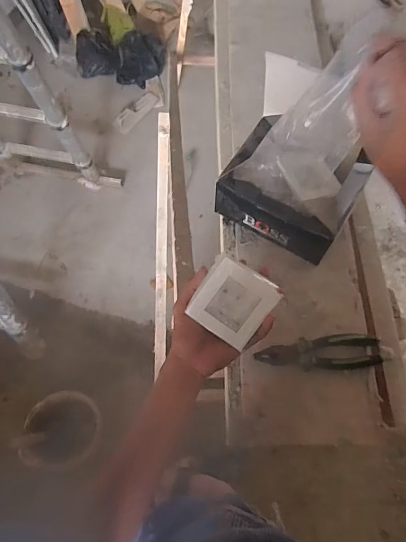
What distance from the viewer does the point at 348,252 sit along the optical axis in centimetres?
64.5

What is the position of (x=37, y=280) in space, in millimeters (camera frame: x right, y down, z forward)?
(-767, 45, 1718)

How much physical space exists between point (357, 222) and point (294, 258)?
15.0cm

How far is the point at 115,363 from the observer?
158.9 cm

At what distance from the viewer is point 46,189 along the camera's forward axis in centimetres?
182.8

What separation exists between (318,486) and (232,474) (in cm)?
43.8

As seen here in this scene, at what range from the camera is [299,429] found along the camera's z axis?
53.2 cm

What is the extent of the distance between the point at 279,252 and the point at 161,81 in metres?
1.853

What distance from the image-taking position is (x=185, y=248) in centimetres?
76.5

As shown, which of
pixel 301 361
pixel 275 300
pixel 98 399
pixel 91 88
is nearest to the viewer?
pixel 275 300

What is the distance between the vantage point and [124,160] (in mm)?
1883

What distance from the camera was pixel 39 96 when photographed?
1.183 m

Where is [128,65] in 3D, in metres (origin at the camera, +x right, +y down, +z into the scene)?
(-0.427, -1.180, 2.135)

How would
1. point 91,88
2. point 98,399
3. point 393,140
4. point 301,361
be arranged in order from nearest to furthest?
point 393,140, point 301,361, point 98,399, point 91,88

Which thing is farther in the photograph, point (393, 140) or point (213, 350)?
point (213, 350)

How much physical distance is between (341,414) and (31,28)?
8.203ft

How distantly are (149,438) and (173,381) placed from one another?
69 millimetres

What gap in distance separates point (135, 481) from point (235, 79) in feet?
2.537

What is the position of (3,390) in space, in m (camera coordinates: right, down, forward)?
(-0.841, 0.502, 1.562)

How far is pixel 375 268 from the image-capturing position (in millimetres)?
647

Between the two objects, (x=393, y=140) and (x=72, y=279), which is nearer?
(x=393, y=140)

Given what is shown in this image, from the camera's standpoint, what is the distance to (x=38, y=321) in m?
1.615

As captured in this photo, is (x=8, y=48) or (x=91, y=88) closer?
(x=8, y=48)
